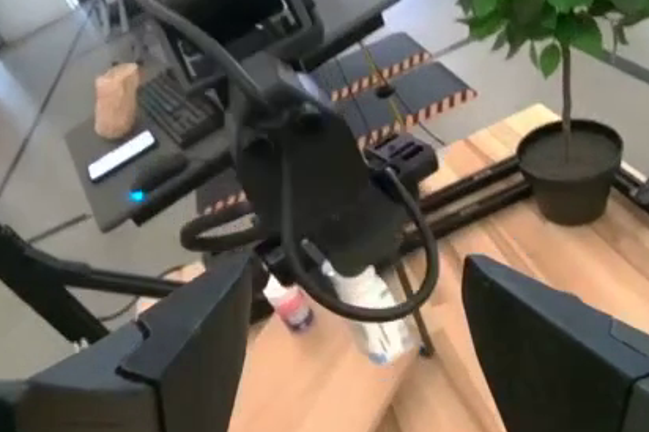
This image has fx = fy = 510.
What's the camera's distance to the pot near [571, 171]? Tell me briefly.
The pot near [571, 171] sits 61.4 cm from the camera.
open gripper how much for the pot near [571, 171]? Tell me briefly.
The pot near [571, 171] is roughly 11.5 cm across.
